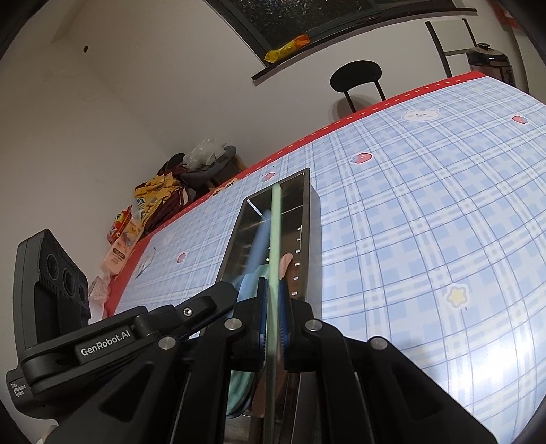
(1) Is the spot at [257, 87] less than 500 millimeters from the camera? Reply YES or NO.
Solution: NO
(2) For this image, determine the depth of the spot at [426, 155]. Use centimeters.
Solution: 18.7 centimeters
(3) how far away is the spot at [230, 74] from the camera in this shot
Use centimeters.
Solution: 91.8 centimeters
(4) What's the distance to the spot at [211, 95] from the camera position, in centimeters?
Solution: 100.1 centimeters
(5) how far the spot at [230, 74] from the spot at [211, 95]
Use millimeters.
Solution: 160 millimeters
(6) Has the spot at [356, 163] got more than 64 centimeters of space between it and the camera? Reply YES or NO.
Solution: NO
